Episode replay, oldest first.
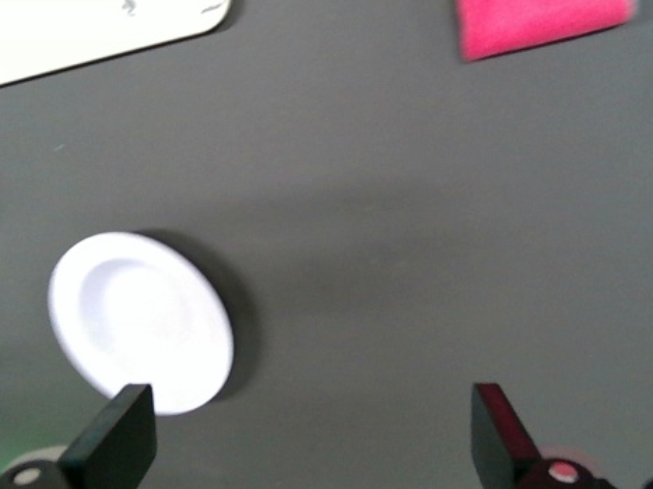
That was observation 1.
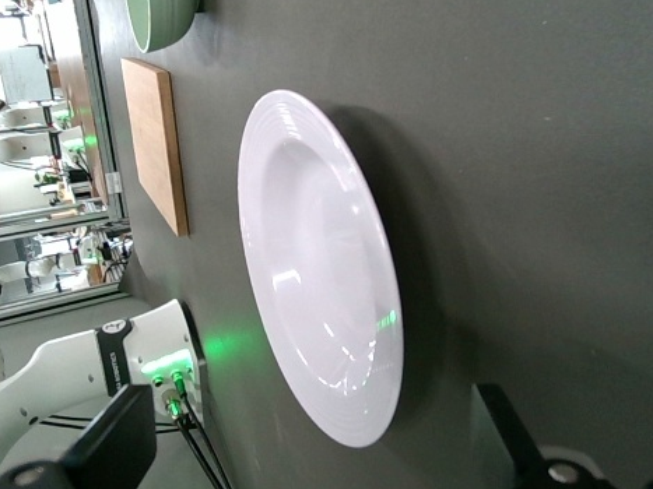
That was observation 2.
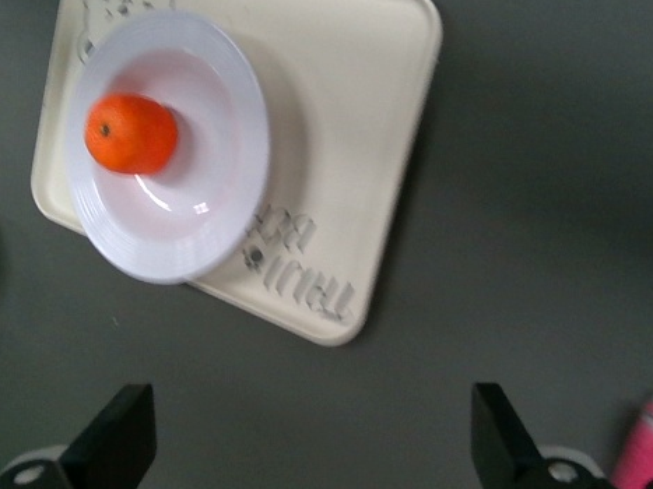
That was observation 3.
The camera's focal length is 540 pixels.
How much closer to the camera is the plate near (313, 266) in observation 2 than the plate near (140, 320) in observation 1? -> 242 millimetres
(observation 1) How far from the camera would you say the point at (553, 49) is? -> 406 millimetres
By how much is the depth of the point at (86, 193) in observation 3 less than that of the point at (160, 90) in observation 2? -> 190 millimetres
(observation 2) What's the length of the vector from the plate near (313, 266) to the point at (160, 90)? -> 453 millimetres
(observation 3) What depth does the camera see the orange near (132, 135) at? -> 430 millimetres
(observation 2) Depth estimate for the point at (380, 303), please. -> 257 millimetres
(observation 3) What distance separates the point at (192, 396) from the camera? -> 497 millimetres
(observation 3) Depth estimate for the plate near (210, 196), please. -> 467 millimetres
